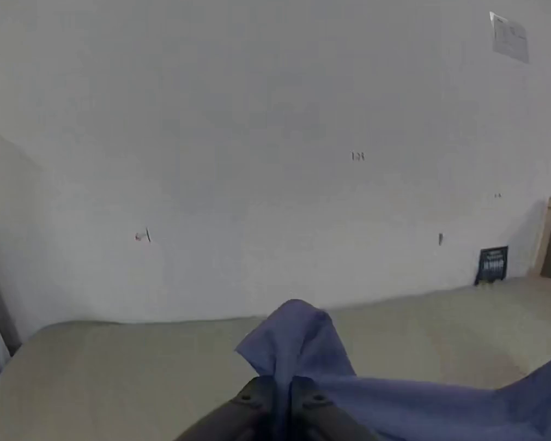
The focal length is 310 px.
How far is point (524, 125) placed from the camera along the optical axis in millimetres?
935

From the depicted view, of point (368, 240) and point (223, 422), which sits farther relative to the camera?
point (368, 240)

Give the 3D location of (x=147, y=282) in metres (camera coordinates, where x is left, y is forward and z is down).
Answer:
(0.394, 0.888, 0.185)

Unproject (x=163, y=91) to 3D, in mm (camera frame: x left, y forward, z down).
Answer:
(301, 760, -351)

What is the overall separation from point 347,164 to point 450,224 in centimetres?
45.7

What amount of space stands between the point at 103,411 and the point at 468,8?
1.59 m

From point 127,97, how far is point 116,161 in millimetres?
179

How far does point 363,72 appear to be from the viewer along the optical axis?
81.9 cm

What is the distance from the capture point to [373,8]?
2.521ft

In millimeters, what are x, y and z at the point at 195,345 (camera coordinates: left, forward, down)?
(217, 764, 332)

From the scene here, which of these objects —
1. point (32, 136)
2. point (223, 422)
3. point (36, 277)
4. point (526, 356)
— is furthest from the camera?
point (36, 277)

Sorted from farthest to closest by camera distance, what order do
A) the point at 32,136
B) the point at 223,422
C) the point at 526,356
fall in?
the point at 32,136, the point at 526,356, the point at 223,422

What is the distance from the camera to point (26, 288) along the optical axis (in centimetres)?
83.3

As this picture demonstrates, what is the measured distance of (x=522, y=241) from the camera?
107.1 centimetres

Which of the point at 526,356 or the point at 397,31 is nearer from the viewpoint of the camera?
the point at 526,356

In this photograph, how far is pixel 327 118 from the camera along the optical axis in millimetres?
842

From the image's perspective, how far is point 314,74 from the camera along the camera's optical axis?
31.65 inches

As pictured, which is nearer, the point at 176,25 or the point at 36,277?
the point at 176,25

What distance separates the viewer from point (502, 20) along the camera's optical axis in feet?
2.67

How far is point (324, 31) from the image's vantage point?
2.539 ft

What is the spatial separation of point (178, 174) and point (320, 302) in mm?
598

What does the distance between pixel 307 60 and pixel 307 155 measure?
0.27 m

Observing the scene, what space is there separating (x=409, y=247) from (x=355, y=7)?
78.7 centimetres
